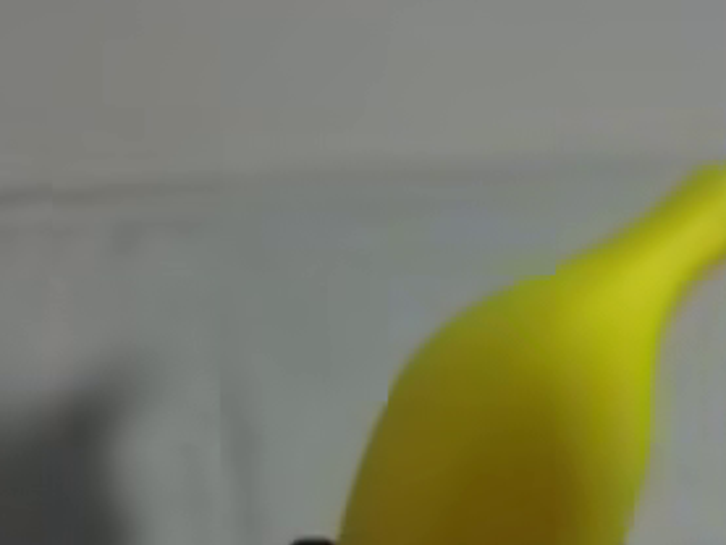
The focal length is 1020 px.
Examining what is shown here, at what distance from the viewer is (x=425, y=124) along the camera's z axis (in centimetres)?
46.3

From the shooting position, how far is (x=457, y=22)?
1.345ft

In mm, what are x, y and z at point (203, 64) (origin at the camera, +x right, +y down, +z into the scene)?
(-67, -87, 415)

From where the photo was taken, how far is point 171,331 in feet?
1.50

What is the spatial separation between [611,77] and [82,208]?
0.827ft

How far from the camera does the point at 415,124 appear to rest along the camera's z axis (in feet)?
1.52

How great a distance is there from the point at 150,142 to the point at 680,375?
10.63 inches

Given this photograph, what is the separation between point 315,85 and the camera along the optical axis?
17.06 inches

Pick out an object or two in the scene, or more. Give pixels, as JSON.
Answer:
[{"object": "banana", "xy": [559, 402]}]

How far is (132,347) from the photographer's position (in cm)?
45.3

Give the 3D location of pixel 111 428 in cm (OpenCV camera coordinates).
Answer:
(-11.2, 6.9, 43.6)

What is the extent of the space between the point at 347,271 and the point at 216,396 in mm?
85

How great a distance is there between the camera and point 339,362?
45.9 centimetres

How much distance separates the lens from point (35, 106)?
1.389ft

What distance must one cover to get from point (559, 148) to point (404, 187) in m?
0.08
